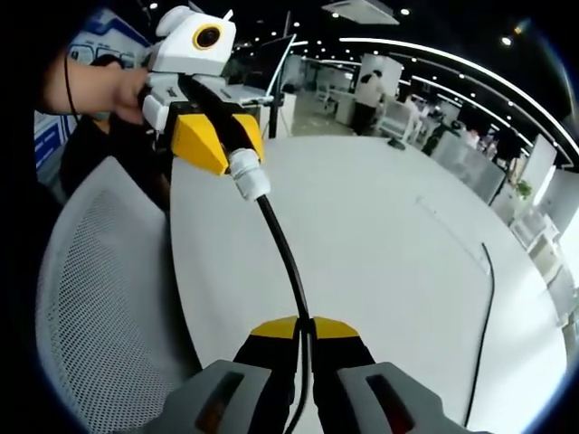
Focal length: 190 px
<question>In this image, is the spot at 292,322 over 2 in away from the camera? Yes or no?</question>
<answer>yes</answer>
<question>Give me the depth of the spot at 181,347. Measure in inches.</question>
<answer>6 in</answer>
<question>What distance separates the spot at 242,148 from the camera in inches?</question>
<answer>4 in</answer>
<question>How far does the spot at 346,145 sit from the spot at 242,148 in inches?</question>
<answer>26 in</answer>
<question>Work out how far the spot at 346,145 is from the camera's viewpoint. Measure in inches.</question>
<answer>27 in</answer>
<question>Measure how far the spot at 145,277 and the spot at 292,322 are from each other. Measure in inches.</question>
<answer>9 in</answer>
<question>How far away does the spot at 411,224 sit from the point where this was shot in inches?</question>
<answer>15 in</answer>
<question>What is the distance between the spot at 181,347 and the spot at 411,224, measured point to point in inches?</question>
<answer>19 in</answer>
